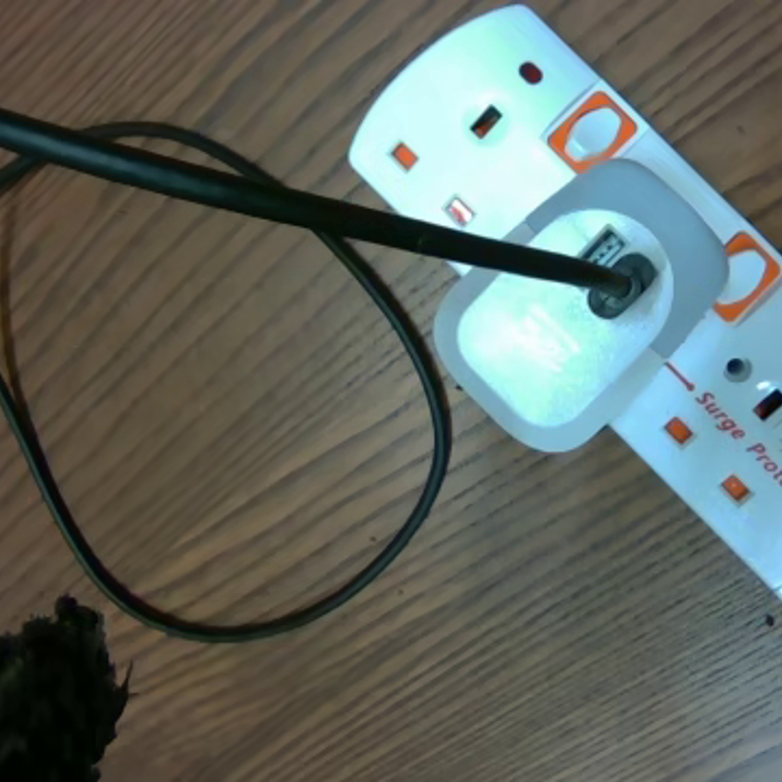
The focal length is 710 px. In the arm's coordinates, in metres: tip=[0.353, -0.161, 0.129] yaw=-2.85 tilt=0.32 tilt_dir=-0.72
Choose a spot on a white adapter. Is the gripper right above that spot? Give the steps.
White adapter: pixel (576, 337)
Spot straight below the gripper: (547, 427)
Error right in the image: about 0.010 m
Error up in the image: about 0.034 m
Image right, in the arm's axes = (cos(yaw), sin(yaw)) = (cos(-2.85), sin(-2.85)) = (-0.958, -0.287)
Image up, in the arm's axes = (-sin(yaw), cos(yaw)) = (0.287, -0.958)
Move = error right * image right + error up * image up = 0.010 * (-0.958, -0.287) + 0.034 * (0.287, -0.958) = (0.000, -0.035) m
Target = tip + move = (0.353, -0.161) + (0.000, -0.035) = (0.353, -0.196) m
Distance to move = sqrt(0.000^2 + (-0.035)^2) = 0.035 m
Lined up (within 0.02 m)? 0.035 >= 0.02, so no
